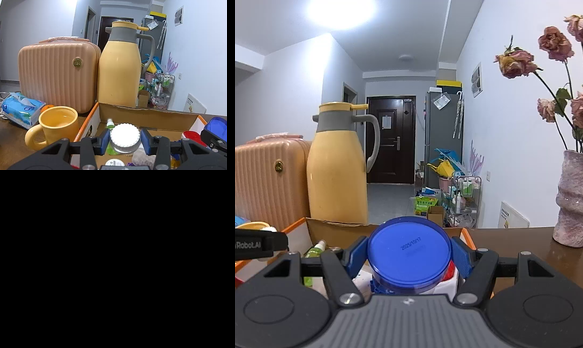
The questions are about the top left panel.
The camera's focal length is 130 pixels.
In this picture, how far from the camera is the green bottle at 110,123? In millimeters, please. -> 343 mm
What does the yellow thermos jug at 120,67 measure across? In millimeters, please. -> 152 mm
